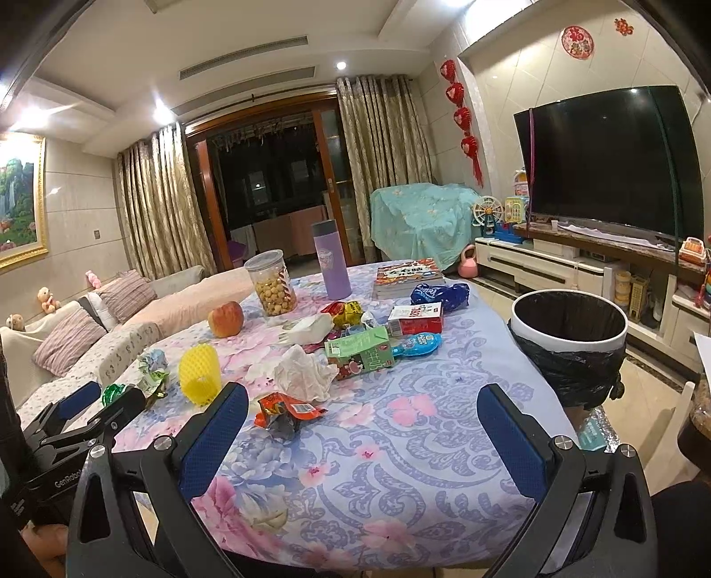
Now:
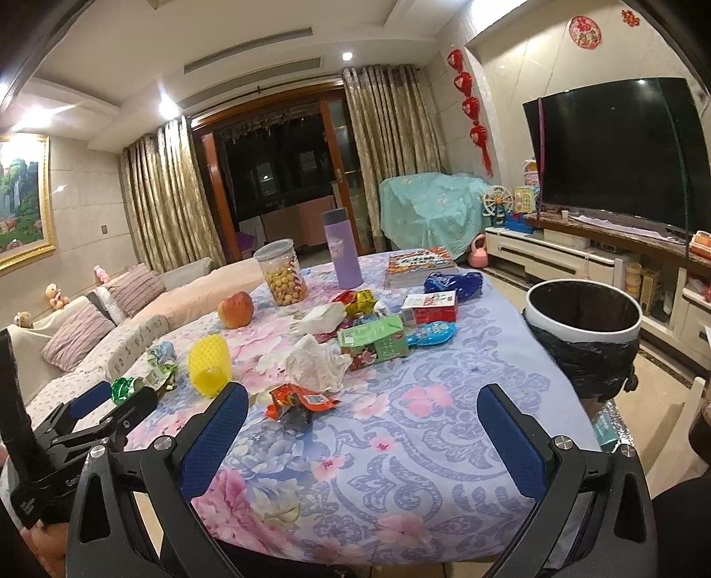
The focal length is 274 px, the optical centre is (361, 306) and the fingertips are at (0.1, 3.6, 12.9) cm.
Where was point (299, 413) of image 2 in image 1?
[287, 421]
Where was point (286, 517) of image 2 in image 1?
[274, 522]
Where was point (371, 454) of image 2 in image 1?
[356, 462]
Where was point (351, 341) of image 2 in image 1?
[338, 351]
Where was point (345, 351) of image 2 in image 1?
[332, 361]
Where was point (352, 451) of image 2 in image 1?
[338, 459]
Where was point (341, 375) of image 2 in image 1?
[328, 384]
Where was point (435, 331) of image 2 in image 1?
[421, 341]
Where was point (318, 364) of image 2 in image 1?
[306, 374]
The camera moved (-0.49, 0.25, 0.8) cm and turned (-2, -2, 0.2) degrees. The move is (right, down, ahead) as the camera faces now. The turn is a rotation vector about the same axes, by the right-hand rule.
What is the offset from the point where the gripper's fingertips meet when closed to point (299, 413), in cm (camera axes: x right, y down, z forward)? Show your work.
In image 1: (287, 421)
Lens distortion: small
Corrected for the turn = (287, 421) rotated by (2, 2, -0.2) degrees = (298, 409)
Parallax in y = 409 - 413 = -4 px, too small to triangulate
Depth by eye ≈ 27.2 cm
Right of the camera ≈ -6.6 cm
Down from the camera ≈ 11.5 cm
Offset = (right, down, depth) - fingertips = (-6.6, 11.5, 27.2) - (0.1, 3.6, 12.9) = (-6.7, 7.9, 14.3) cm
Would closing now pinch that exact spot? no
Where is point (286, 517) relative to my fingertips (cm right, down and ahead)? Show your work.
In image 1: (274, 522)
Lens distortion: too large to triangulate
Depth by eye ≈ 17.6 cm
Right of the camera ≈ -6.4 cm
Down from the camera ≈ 18.1 cm
Offset = (right, down, depth) - fingertips = (-6.4, 18.1, 17.6) - (0.1, 3.6, 12.9) = (-6.5, 14.5, 4.7) cm
Would closing now pinch that exact spot? no
